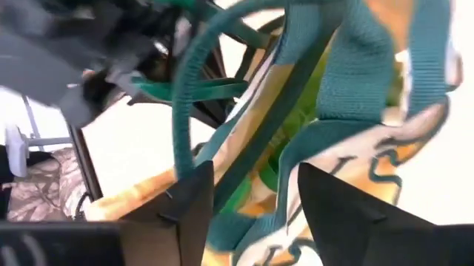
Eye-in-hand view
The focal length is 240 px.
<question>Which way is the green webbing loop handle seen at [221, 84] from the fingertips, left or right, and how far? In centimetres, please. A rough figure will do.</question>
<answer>2 to the left</answer>
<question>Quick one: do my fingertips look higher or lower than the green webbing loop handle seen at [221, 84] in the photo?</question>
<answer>lower</answer>
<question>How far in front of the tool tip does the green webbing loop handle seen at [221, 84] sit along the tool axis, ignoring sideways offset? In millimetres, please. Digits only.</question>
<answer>50</answer>
